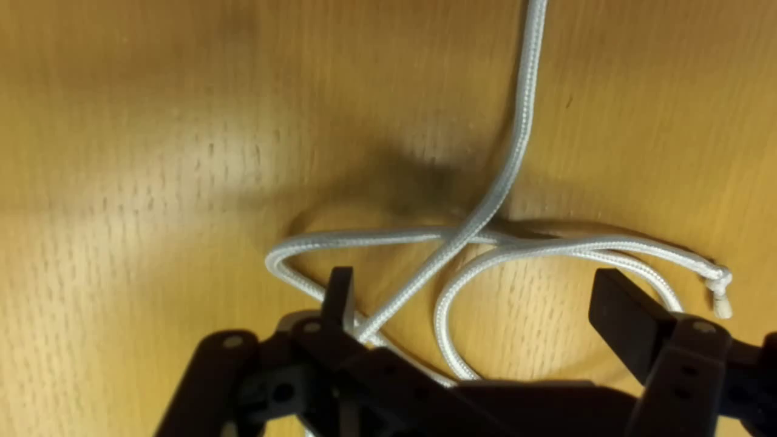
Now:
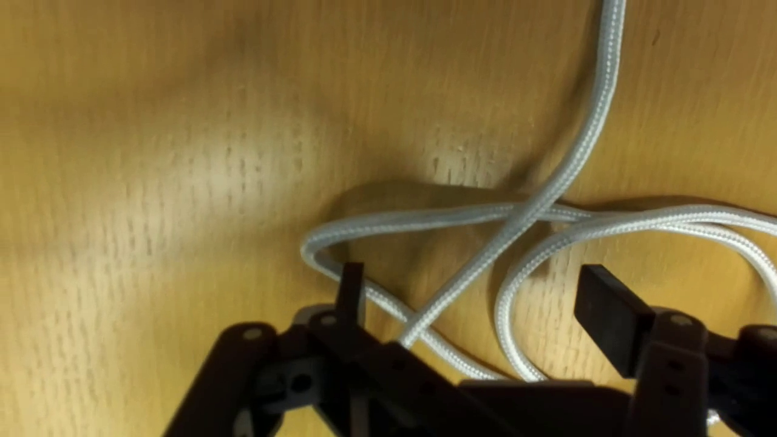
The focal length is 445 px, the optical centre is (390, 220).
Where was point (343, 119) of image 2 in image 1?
[303, 151]
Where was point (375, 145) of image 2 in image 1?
[331, 173]
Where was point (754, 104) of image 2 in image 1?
[658, 150]
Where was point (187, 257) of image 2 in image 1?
[163, 263]
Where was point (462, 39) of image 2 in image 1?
[407, 87]
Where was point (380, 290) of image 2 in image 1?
hidden
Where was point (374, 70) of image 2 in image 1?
[330, 110]
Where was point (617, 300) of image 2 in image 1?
on the gripper
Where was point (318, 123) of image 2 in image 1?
[282, 153]
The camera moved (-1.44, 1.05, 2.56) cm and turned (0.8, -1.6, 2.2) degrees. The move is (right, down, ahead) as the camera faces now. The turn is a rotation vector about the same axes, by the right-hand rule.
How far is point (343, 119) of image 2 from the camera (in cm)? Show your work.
In image 1: (303, 151)
Lens distortion: small
Corrected for the turn = (303, 151) rotated by (-0.8, 1.6, -2.2) degrees = (314, 161)
Shift in y = 161 − 119 = 42 px
Pixels from centre = 161 − 220 = -59 px
Depth = (focal length × move down − pixels from centre × move ahead) ÷ shift = (445 × 1.05 − (-59) × 2.56) ÷ 42 = (467.25 − (-151.04)) ÷ 42 = 618.29 ÷ 42 = 14.7 cm
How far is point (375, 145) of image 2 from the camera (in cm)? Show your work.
In image 1: (331, 173)
Lens distortion: small
Corrected for the turn = (331, 173) rotated by (-0.8, 1.6, -2.2) degrees = (342, 181)
Shift in y = 181 − 145 = 36 px
Pixels from centre = 181 − 220 = -39 px
Depth = (focal length × move down − pixels from centre × move ahead) ÷ shift = (445 × 1.05 − (-39) × 2.56) ÷ 36 = (467.25 − (-99.84)) ÷ 36 = 567.09 ÷ 36 = 15.8 cm
